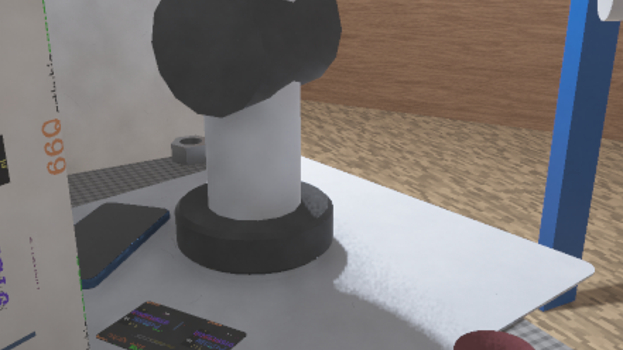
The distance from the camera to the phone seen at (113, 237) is 24.0 inches.
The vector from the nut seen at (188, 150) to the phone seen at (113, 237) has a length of 8.0 inches.
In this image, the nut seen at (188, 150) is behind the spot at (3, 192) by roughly 16.5 inches.
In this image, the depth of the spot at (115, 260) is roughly 22.6 inches.
